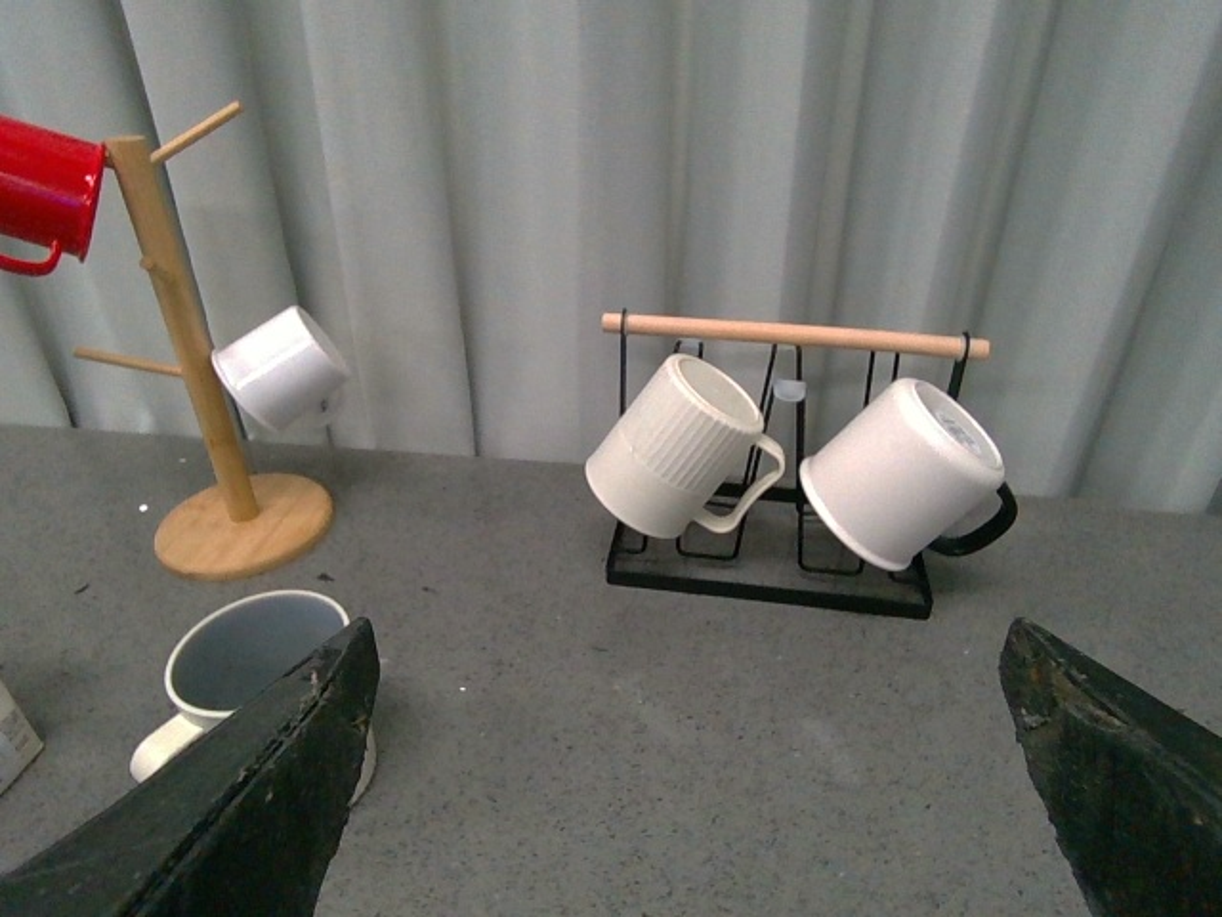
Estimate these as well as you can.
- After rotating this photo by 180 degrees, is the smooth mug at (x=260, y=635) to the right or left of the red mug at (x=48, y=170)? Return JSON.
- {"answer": "left"}
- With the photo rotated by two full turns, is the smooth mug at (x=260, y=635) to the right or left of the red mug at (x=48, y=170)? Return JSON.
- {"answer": "right"}
